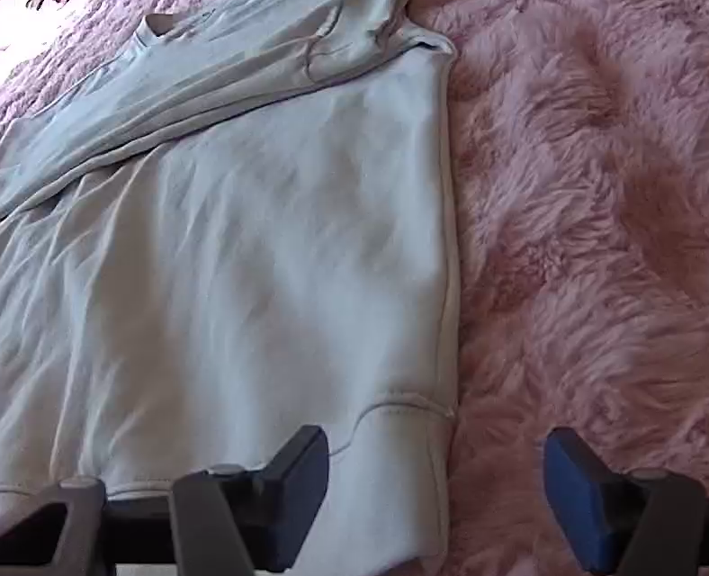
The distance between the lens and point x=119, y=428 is 11 in.
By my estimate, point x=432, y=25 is 16 in from the camera.
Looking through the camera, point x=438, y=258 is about 10 in away.
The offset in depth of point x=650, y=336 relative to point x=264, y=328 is -3 in.
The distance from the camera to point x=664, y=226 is 9 in.
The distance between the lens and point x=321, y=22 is 18 in.
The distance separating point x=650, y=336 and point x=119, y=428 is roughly 8 in.
